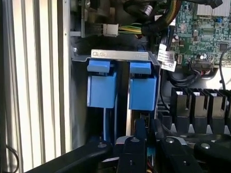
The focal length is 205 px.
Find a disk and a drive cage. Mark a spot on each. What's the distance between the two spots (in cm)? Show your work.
Disk: at (142, 86), depth: about 16.5 cm
Drive cage: at (122, 54), depth: about 16.0 cm
Gap in the image plane: about 3.0 cm
Depth gap = 16.5 - 16.0 = 0.5 cm
Straight-line distance = sqrt(gap in the image plane^2 + depth gap^2) = sqrt(3.0^2 + 0.5^2) = 3.0 cm
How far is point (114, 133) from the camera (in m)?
0.22
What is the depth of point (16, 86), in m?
0.34
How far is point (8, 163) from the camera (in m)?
0.36
